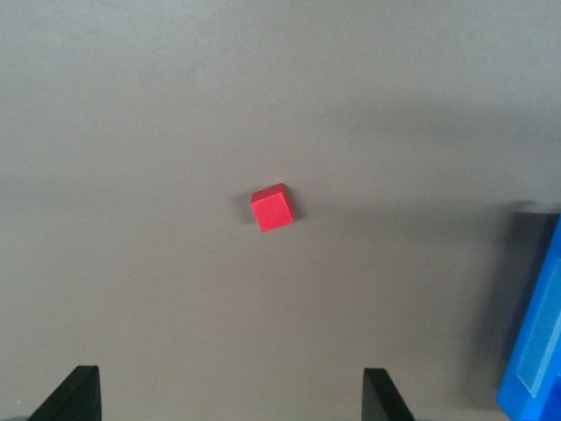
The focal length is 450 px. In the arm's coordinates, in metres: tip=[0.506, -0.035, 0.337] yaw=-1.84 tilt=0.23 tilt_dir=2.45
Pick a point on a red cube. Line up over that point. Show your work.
Red cube: pixel (270, 205)
Where the gripper would land: (277, 203)
Error right in the image ≈ -0.007 m
Error up in the image ≈ -0.002 m
Image right, in the arm's axes = (cos(yaw), sin(yaw)) = (cos(-1.84), sin(-1.84)) = (-0.266, -0.964)
Image up, in the arm's axes = (-sin(yaw), cos(yaw)) = (0.964, -0.266)
Move = error right * image right + error up * image up = -0.007 * (-0.266, -0.964) + (-0.002) * (0.964, -0.266) = (0.000, 0.007) m
New position = tip + move = (0.506, -0.035) + (0.000, 0.007) = (0.506, -0.028) m
Distance to move = sqrt(0.000^2 + 0.007^2) = 0.007 m
Lined up already (within 0.02 m)? 0.007 < 0.02, so yes
